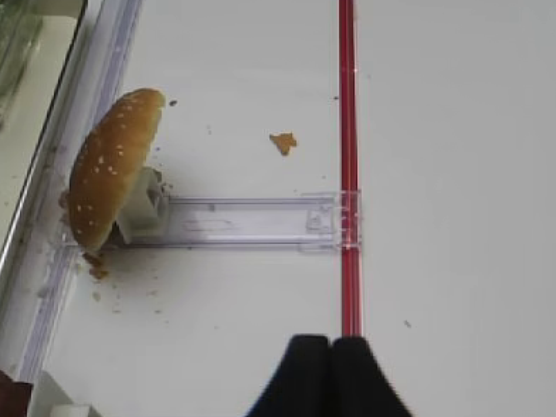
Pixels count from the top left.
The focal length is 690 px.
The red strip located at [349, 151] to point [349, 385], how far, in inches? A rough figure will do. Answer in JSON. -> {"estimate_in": 14}
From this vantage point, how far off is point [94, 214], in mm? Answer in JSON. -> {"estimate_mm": 349}
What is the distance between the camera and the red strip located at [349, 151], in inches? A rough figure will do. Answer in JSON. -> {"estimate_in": 17}
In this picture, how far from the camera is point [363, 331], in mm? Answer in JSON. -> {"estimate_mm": 365}
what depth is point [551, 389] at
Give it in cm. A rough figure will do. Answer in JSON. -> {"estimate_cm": 34}
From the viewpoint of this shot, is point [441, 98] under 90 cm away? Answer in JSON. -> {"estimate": true}
